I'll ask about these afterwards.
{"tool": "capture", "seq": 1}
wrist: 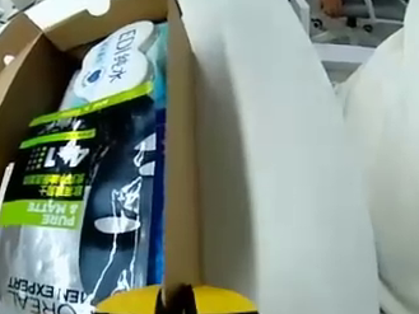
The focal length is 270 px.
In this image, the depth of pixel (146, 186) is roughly 142 millimeters.
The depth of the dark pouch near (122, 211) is 135 millimeters.
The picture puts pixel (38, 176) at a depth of 153 millimeters.
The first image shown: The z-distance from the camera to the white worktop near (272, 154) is 212 millimeters.
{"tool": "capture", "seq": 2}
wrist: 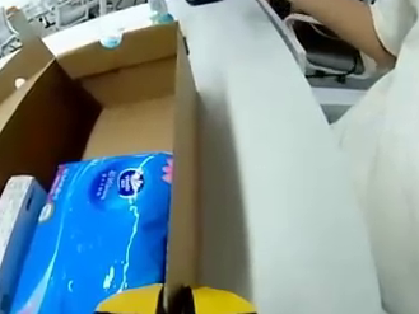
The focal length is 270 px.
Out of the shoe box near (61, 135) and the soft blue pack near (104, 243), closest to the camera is the soft blue pack.
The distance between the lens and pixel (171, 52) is 273 millimeters.
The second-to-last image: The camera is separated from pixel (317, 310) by 146 millimeters.
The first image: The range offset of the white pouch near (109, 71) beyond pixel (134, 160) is 46 millimeters.
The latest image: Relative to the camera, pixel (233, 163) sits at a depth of 240 millimeters.
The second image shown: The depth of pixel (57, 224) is 143 millimeters.
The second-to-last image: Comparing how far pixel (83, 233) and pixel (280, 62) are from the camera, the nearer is pixel (83, 233).
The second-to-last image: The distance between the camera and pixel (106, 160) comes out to 154 millimeters.
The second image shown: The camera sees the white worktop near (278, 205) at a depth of 206 millimeters.
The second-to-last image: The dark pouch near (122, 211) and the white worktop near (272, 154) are 127 millimeters apart.
